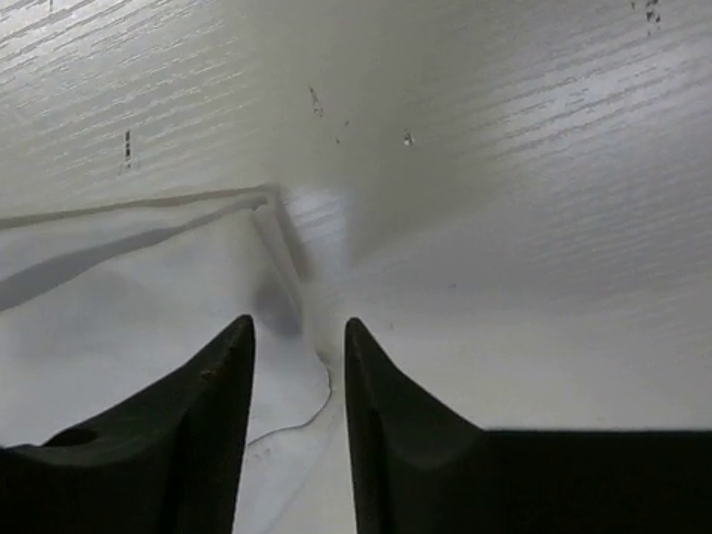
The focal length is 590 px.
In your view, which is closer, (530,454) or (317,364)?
(530,454)

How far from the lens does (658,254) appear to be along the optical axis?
16.2 cm

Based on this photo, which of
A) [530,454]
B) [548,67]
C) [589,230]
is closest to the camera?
[530,454]

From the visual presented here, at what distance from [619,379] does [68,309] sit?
16.5 centimetres

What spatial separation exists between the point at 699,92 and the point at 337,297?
101mm

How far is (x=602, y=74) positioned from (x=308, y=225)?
7.7cm

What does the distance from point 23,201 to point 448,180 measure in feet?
0.35

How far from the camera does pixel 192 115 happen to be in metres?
0.13

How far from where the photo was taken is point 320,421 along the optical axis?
0.602 feet

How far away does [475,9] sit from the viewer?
12.3 cm

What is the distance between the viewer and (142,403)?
0.09m

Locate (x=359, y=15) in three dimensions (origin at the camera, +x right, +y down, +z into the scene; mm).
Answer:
(1, -53, 123)

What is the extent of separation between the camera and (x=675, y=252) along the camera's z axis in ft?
0.53

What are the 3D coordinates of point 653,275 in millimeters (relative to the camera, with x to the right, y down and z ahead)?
(81, 2, 166)

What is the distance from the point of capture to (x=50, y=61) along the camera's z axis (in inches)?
4.95

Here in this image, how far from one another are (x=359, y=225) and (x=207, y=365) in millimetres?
61

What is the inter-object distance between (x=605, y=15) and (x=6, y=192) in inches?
5.76

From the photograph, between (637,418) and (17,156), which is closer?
(17,156)

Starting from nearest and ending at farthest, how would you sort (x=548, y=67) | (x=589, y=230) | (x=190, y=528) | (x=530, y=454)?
(x=530, y=454), (x=190, y=528), (x=548, y=67), (x=589, y=230)

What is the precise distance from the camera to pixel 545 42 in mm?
128

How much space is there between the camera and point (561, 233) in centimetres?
15.7

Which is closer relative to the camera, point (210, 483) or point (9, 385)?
point (210, 483)

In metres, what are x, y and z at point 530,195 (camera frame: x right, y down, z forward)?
(0.043, -0.018, 0.150)
